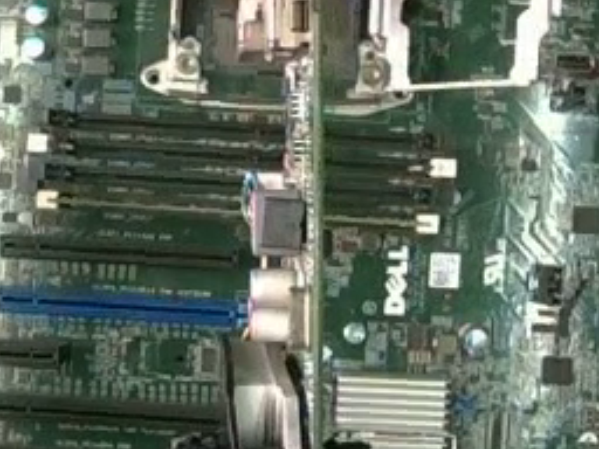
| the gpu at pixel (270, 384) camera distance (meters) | 0.15 |
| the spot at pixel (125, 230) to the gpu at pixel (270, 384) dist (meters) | 0.21 |
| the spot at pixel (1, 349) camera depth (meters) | 0.34 |
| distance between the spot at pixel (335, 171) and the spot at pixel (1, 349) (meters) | 0.14 |
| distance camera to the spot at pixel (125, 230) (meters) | 0.35 |
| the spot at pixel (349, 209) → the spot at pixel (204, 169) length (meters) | 0.06 |
